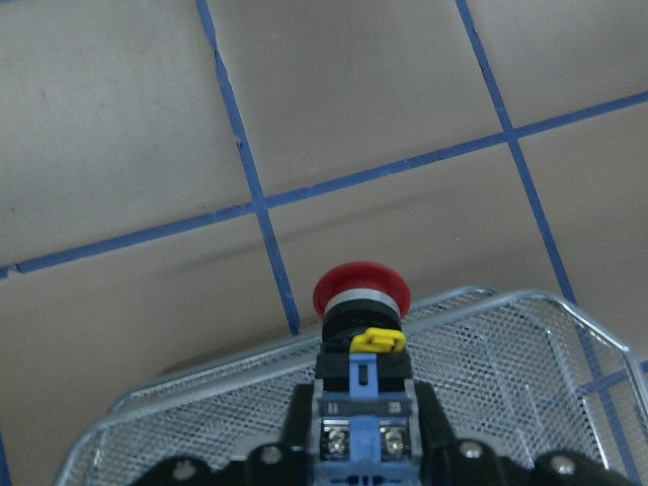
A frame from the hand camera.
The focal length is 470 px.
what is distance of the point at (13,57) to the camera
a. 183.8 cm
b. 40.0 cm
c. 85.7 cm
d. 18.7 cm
b. 40.0 cm
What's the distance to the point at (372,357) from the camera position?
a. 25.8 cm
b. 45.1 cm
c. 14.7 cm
c. 14.7 cm
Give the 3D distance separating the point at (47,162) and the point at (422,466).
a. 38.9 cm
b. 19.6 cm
a. 38.9 cm
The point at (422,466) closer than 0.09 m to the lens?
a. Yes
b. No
b. No
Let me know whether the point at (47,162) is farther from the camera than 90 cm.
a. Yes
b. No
b. No
